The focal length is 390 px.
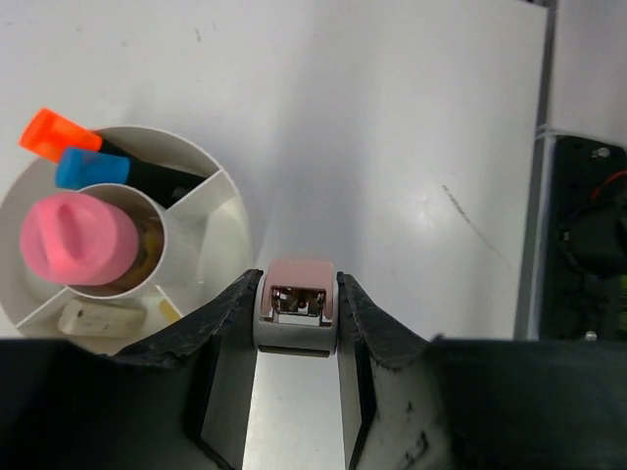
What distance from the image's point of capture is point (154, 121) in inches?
13.00

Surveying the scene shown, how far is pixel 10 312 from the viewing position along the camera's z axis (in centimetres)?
21.5

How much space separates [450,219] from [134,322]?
275 millimetres

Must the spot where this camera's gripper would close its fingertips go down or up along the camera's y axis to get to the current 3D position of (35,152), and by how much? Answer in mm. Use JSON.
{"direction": "up", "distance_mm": 65}

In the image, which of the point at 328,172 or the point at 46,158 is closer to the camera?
the point at 46,158

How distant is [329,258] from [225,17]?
0.789ft

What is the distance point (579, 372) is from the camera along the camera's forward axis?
1.30 inches

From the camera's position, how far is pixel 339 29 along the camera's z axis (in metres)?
0.361

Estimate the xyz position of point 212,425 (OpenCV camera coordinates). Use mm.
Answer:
(-22, 40, 83)

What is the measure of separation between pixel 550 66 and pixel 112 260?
43.2cm

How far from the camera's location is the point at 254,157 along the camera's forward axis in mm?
337

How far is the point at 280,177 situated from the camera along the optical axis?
0.337 m

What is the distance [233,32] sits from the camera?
34.9cm

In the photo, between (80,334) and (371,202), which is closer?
(80,334)

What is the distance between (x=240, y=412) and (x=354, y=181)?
25.9 centimetres

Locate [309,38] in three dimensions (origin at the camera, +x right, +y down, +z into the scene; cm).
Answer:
(-0.4, -18.6, 35.7)

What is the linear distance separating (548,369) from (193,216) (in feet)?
0.799

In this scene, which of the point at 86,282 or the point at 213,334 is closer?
the point at 213,334

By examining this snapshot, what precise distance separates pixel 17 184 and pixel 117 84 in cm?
14.8

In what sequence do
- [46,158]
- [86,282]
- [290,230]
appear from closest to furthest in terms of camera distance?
[86,282] < [46,158] < [290,230]

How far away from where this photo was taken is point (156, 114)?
33.1 centimetres

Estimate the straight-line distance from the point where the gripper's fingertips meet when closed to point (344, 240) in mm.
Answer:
191

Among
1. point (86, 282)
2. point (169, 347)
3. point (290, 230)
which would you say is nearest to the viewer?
point (169, 347)

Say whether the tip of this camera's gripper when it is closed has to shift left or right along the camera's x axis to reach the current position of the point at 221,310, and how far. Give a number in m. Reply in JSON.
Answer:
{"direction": "left", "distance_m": 0.018}

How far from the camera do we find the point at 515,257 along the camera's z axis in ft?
1.163

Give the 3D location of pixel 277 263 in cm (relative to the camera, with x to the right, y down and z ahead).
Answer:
(-1.2, 0.9, 13.4)

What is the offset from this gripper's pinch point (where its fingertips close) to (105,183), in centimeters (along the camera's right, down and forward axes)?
(-11.4, -4.8, 7.1)
